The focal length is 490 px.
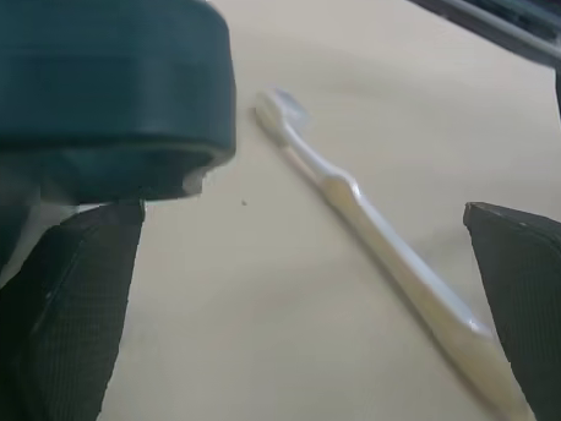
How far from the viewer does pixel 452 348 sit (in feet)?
0.568

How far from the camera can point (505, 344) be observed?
86 mm

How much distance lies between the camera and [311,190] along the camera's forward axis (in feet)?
0.740

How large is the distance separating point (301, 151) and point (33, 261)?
17.9 cm

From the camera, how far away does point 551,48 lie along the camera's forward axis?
1.032 metres

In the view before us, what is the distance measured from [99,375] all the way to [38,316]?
0.070 ft

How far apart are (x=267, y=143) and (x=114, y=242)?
0.166m

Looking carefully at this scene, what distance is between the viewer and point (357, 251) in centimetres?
20.3

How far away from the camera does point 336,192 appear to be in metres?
0.221

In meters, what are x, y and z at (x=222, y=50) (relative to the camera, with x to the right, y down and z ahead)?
(-0.009, -0.024, 0.071)

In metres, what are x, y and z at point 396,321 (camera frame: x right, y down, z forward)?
(0.043, 0.041, 0.180)

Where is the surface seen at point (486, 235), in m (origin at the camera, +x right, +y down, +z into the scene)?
(0.041, 0.005, 0.096)

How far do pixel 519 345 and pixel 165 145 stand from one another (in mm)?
65

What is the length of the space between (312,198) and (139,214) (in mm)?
132

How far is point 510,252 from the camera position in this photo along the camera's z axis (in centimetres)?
8.6

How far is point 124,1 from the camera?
0.194 ft

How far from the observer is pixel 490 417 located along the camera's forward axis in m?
0.159
